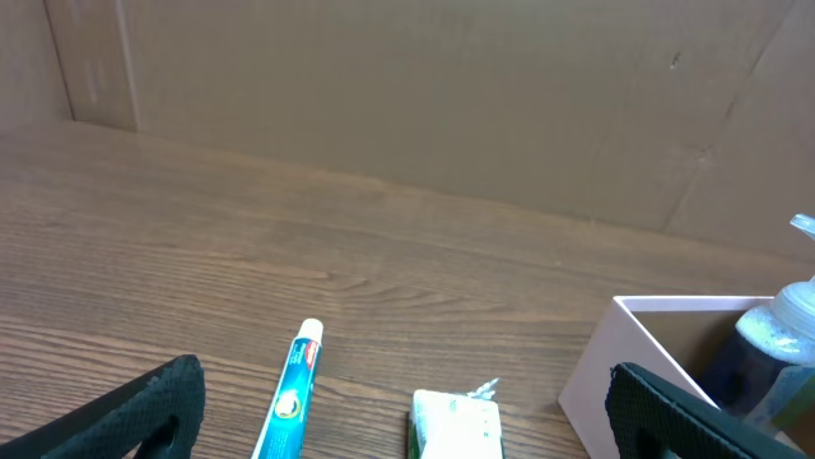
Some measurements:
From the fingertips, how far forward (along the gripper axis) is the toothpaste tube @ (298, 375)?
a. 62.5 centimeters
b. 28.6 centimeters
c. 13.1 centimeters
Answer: c.
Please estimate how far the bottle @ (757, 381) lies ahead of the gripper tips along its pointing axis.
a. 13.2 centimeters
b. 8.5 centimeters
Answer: a.
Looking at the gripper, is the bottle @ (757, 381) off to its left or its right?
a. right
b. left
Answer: a.
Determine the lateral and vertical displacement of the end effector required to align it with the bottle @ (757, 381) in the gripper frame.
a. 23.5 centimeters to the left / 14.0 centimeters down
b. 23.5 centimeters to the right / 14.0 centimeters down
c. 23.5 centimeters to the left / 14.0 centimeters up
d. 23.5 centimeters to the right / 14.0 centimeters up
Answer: b.
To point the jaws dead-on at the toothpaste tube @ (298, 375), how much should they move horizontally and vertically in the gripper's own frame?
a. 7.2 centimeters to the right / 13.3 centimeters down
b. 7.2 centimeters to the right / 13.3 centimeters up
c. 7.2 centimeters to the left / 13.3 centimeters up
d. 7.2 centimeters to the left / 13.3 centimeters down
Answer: d.
